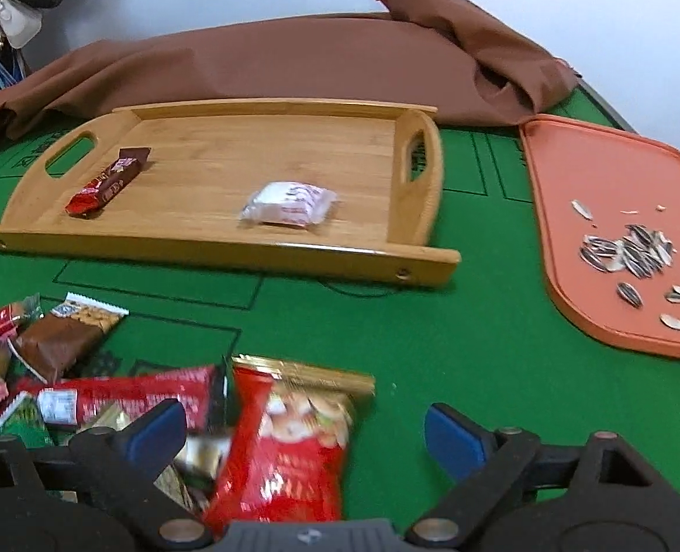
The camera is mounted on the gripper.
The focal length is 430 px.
| wooden tray (x, y) | (176, 247) |
| point (200, 120) depth estimate | 45 cm |
| measured depth of point (210, 506) | 14 cm |
